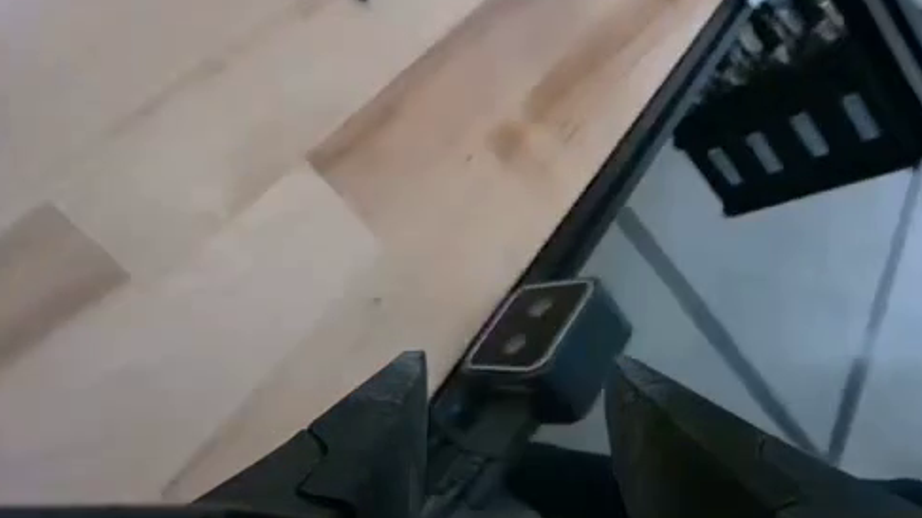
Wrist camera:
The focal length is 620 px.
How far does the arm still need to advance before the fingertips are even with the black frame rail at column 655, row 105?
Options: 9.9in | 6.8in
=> 9.9in
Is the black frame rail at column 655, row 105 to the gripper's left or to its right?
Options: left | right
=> right
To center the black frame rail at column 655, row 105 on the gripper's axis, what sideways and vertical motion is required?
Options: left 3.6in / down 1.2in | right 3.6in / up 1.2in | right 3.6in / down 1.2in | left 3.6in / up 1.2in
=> right 3.6in / up 1.2in
